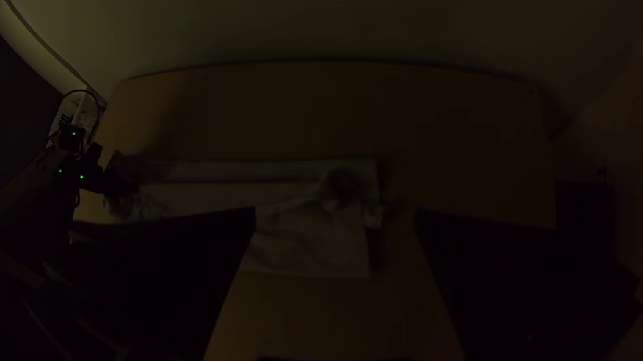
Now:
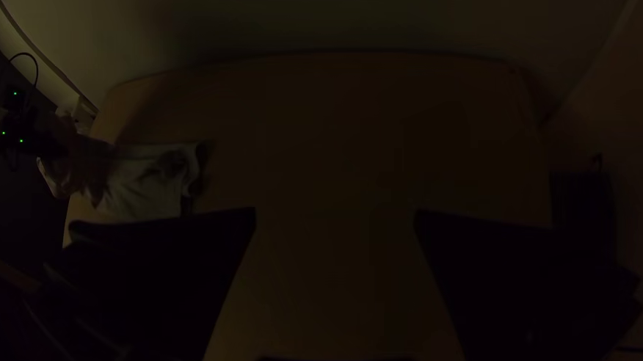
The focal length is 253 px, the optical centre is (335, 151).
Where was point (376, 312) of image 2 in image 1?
[386, 323]
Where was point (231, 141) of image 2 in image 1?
[248, 150]
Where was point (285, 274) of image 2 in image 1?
[302, 286]
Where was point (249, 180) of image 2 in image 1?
[267, 192]
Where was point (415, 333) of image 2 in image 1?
[420, 343]
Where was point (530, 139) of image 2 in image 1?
[542, 163]
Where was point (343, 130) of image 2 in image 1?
[362, 146]
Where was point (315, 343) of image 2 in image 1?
[328, 350]
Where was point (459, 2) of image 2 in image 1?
[485, 20]
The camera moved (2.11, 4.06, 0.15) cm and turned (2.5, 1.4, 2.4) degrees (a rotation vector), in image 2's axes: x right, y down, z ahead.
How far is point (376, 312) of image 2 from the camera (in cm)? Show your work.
Same point in image 1: (386, 323)
Lens distortion: too large to triangulate
Estimated depth: about 27.3 cm
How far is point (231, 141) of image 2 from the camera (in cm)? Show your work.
Same point in image 1: (248, 150)
Lens distortion: too large to triangulate
Estimated depth: about 41.0 cm
